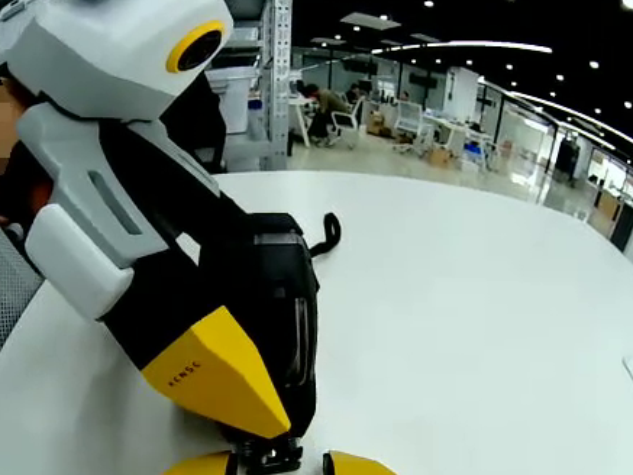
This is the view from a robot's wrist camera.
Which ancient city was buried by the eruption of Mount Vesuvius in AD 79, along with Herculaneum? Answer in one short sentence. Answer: The city of Pompeii was buried by the eruption.
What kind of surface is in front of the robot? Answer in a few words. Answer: A smooth white tabletop
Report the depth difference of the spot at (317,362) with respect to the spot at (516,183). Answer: Around -377.8 cm, I think.
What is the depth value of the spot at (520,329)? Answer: It's roughly 21.1 cm from the lens.
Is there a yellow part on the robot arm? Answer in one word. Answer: Yes
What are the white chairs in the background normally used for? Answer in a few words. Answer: Sitting on
